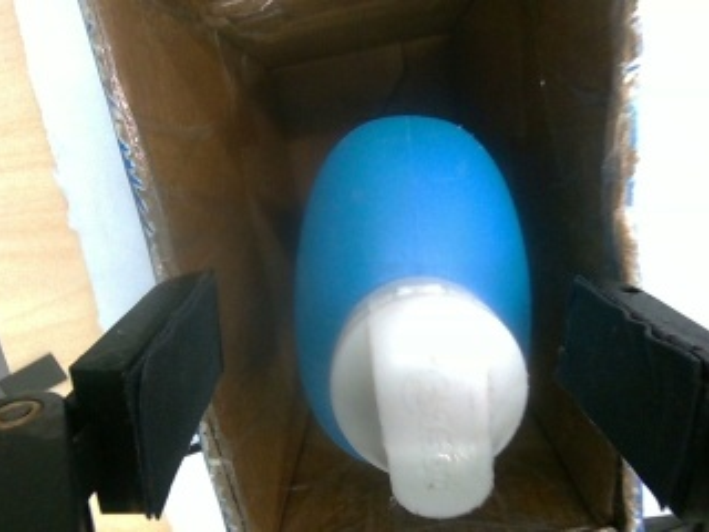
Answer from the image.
Point to a white cap.

column 426, row 408

Q: distance between the spot at column 581, row 335 and the blue bottle at column 415, row 233? (in centimetres) Reply in plain English.

Straight-line distance, the spot at column 581, row 335 to the blue bottle at column 415, row 233: 3.5 centimetres.

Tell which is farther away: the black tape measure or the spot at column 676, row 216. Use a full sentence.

I can't answer that: there isn't a black tape measure in the photo.

